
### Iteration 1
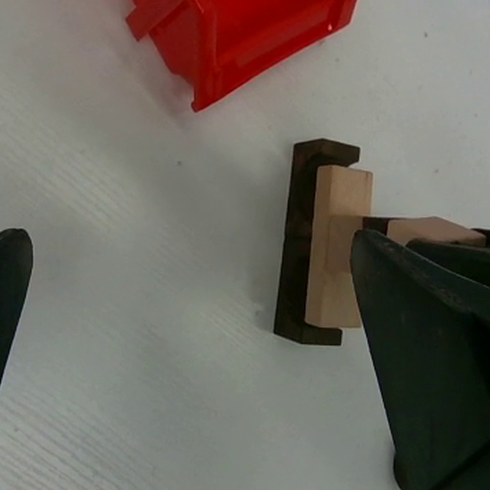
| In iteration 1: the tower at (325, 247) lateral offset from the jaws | Right by 2.7 inches. |

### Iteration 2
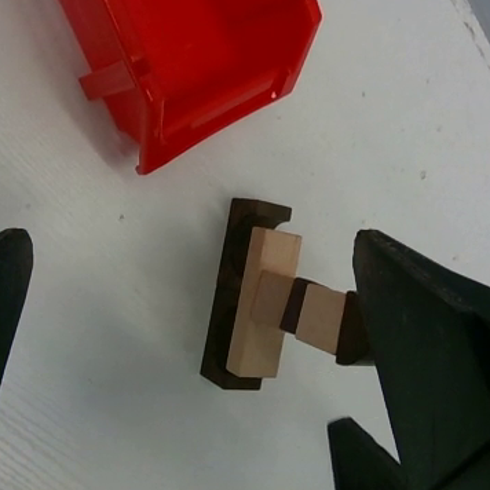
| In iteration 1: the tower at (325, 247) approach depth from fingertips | 3.6 inches. |
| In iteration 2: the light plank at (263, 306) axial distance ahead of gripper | 3.1 inches. |
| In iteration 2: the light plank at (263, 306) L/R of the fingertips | Right. |
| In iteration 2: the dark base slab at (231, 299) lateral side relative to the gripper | Right. |
